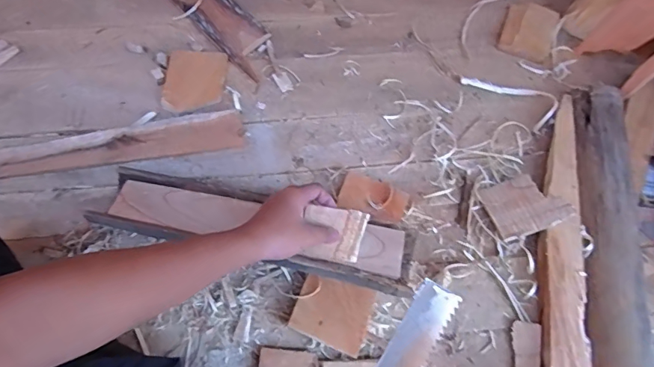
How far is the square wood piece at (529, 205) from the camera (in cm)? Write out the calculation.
Edges: (497, 232), (570, 205)
Real size ≈ 11.2 cm
Apparent size = √((570 − 497)² + (232 − 205)²) = 78 px
Focal length ≈ 440 px
Depth = focal length × real size / apparent size = 440 × 11.2 / 78 = 63.2 cm
